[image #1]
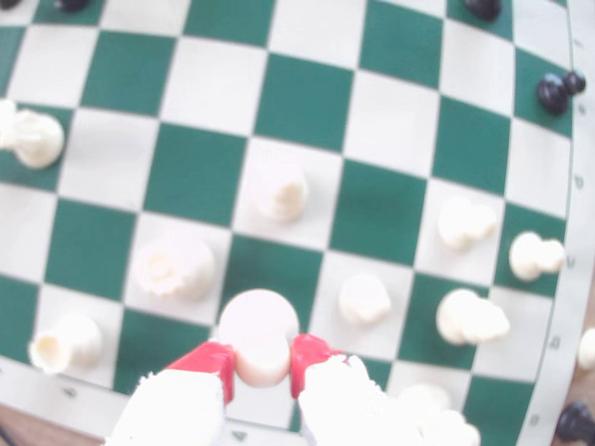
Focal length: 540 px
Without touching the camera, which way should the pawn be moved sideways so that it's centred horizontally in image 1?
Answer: Left.
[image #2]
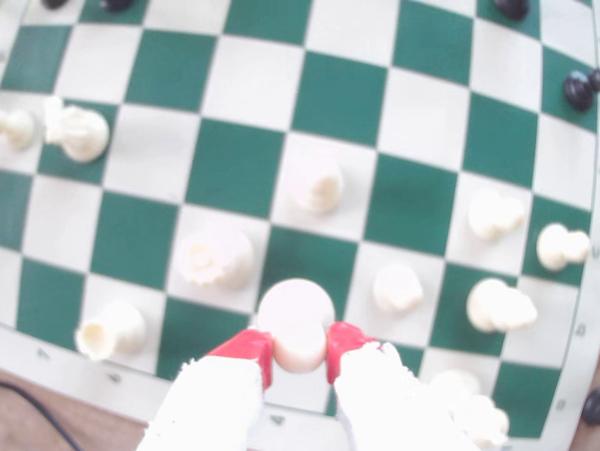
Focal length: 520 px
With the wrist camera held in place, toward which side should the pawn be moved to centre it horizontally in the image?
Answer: Left.
